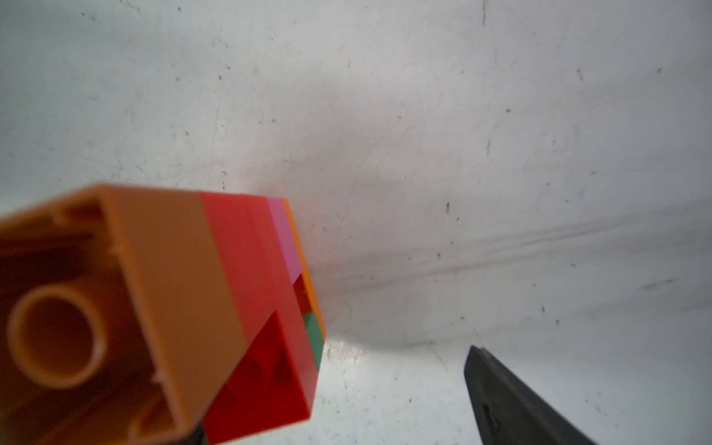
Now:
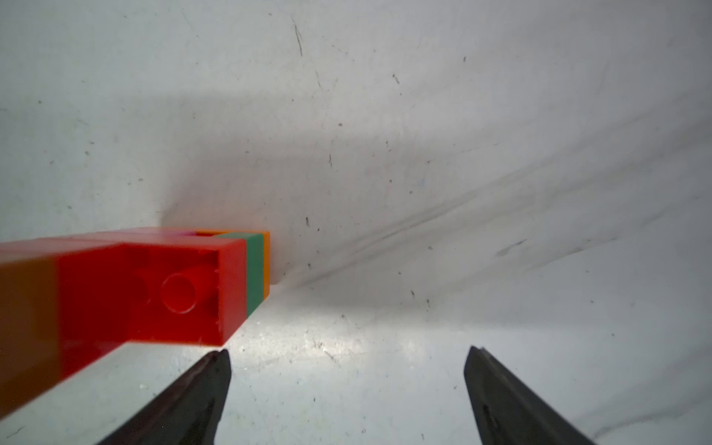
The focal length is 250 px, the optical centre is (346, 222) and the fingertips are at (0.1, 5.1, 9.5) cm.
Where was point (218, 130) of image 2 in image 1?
[373, 86]
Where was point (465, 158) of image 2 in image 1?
[633, 178]
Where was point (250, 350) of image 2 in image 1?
[353, 333]
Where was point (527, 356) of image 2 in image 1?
[648, 402]
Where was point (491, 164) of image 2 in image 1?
[659, 190]
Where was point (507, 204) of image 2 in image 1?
[666, 237]
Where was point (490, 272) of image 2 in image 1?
[630, 304]
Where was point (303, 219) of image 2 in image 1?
[444, 204]
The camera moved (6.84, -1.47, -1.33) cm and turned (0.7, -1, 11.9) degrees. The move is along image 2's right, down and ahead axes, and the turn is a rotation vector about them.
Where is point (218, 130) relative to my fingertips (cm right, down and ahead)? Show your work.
In image 1: (373, 86)
Lens distortion: small
Corrected for the turn = (373, 86) rotated by (-0.7, 1, -11.9) degrees = (349, 87)
Disparity in x = 349 - 218 = 131 px
Pixels from centre = 349 - 346 = 3 px
Depth = (focal length · move right - pixels from centre · move ahead) / disparity = (250 · 6.84 - 3 · (-1.33)) / 131 = (1710 - (-3.99)) / 131 = 1713.99 / 131 = 13.1 cm
Right of the camera ≈ -6.7 cm
Down from the camera ≈ -4.5 cm
From the fingertips = (right, down, depth) - fingertips = (-6.7, -4.5, 13.1) - (0.1, 5.1, 9.5) = (-6.8, -9.6, 3.6) cm
Between the fingers? no
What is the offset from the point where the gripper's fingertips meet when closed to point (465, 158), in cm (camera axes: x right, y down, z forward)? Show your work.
In image 1: (633, 178)
Lens distortion: small
Corrected for the turn = (633, 178) rotated by (-0.7, 1, -11.9) degrees = (627, 121)
Disparity in x = 627 - 465 = 162 px
Pixels from centre = 627 - 346 = 281 px
Depth = (focal length · move right - pixels from centre · move ahead) / disparity = (250 · 6.84 - 281 · (-1.33)) / 162 = (1710 - (-373.73)) / 162 = 2083.73 / 162 = 12.9 cm
Right of the camera ≈ 6.1 cm
Down from the camera ≈ -3.0 cm
From the fingertips = (right, down, depth) - fingertips = (6.1, -3.0, 12.9) - (0.1, 5.1, 9.5) = (6.0, -8.1, 3.4) cm
Between the fingers? no
